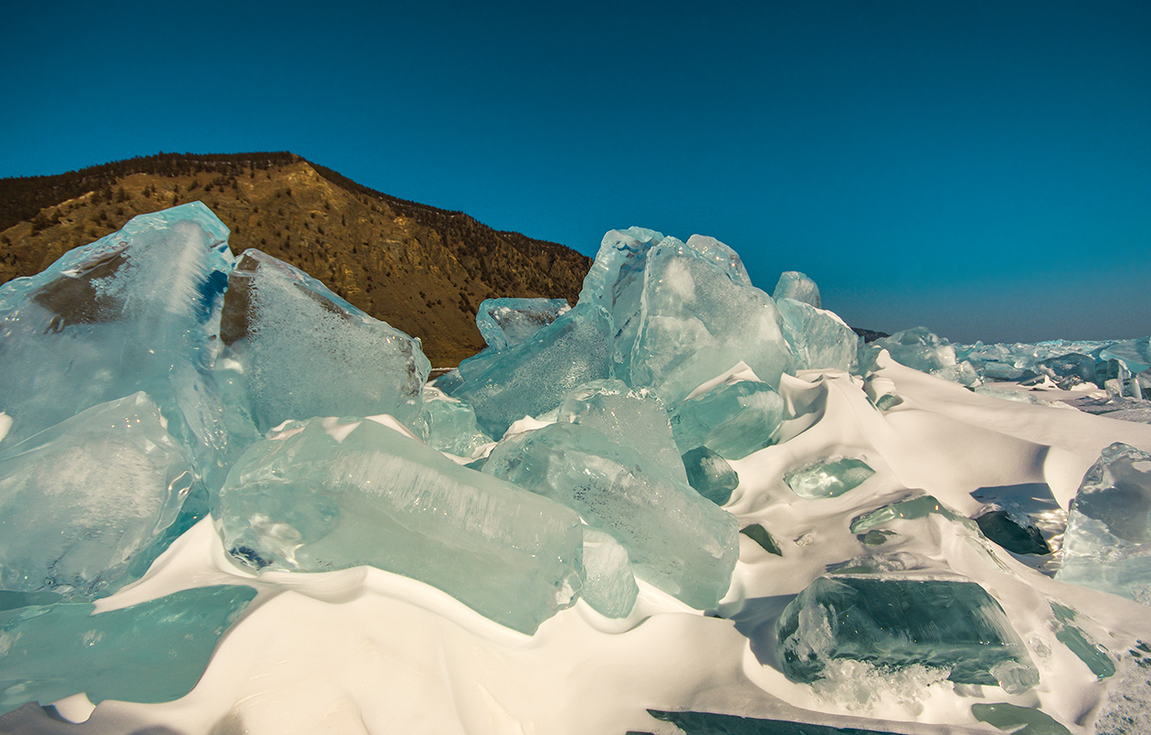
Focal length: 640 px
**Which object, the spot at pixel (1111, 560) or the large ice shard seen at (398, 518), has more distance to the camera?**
The spot at pixel (1111, 560) is the more distant one.

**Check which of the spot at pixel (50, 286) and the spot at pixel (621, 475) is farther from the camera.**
It would be the spot at pixel (50, 286).

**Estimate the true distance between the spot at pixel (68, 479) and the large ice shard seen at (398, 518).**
~0.86m

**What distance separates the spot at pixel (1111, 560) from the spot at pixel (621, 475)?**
They're about 1.47m apart.

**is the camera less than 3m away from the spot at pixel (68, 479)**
yes

